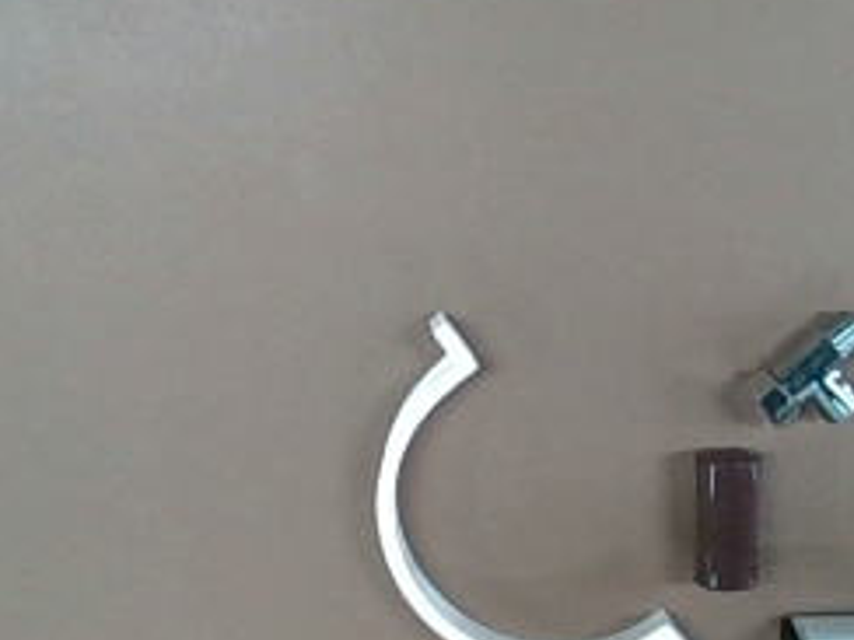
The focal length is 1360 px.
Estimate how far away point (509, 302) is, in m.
0.618
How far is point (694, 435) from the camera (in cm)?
62.8
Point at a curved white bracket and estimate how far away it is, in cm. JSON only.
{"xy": [645, 638], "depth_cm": 62.5}
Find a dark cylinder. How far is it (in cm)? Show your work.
Position in the image: (726, 568)
Endpoints: (728, 449), (728, 589)
Span in the image = 589 − 449 = 140 px
Real span ≈ 6.4 cm
Distance from the camera = focal length × real span / span in the image = 1360 × 6.4 / 140 = 62.2 cm
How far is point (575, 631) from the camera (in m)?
0.648
